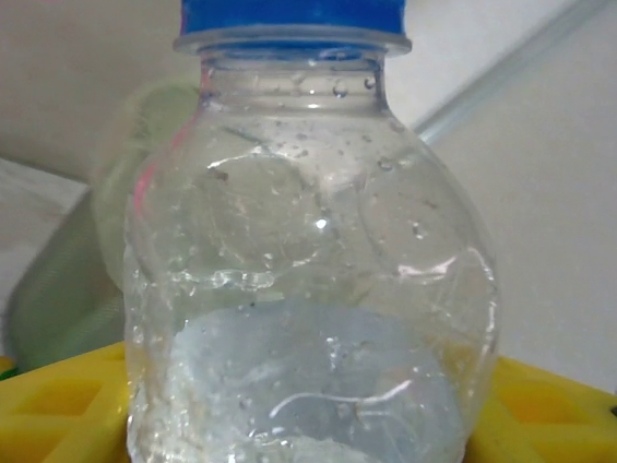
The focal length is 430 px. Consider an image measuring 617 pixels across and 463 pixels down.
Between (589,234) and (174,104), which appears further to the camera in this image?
(589,234)

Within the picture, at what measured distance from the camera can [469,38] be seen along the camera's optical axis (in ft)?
2.416

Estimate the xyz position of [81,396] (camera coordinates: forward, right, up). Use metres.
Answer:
(0.072, -0.039, -0.029)

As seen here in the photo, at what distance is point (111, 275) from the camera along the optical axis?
0.296 metres

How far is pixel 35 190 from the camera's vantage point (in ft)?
1.794

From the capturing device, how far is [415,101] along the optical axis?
82.6 cm

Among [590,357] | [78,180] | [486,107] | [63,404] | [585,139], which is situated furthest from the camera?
[486,107]

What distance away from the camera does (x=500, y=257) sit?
30.97 inches

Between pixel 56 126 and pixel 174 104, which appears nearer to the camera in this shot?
pixel 174 104

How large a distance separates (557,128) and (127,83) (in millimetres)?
721

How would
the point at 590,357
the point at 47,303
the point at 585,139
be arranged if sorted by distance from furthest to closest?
the point at 585,139 → the point at 590,357 → the point at 47,303

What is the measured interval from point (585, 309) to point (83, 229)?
28.88 inches

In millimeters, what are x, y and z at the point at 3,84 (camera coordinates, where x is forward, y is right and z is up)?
(482, -359, 173)

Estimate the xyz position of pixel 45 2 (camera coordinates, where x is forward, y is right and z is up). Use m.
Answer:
(0.431, -0.277, 0.241)

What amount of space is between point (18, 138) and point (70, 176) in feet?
0.292

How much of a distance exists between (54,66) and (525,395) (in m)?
0.580

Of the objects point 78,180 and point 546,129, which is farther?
point 546,129

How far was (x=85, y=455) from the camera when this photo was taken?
5.8 cm

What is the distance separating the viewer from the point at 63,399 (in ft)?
0.235

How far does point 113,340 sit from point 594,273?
2.351 ft

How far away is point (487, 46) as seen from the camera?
0.773 meters

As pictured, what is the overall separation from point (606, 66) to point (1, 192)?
37.58 inches

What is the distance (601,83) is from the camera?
0.747 metres
